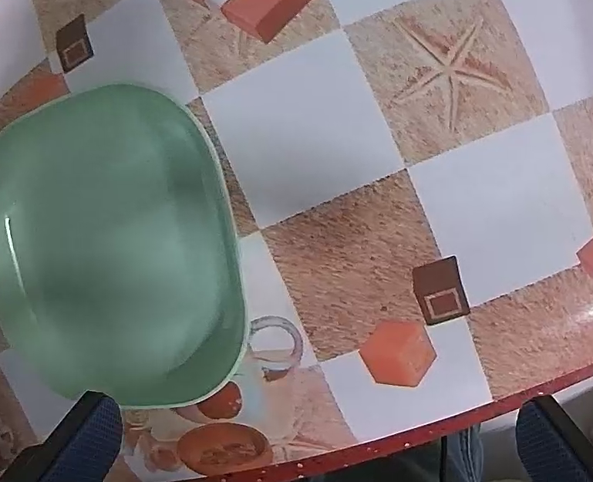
Input: Along the viewing direction, how far away is the spot at pixel (541, 446)?
Output: 92 mm
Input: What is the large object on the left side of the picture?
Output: It is a green dish with rounded corners.
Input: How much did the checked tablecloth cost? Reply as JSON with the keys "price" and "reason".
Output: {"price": null, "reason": "The photo doesn't show what the tablecloth cost, so I can't tell."}
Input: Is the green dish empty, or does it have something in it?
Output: Empty
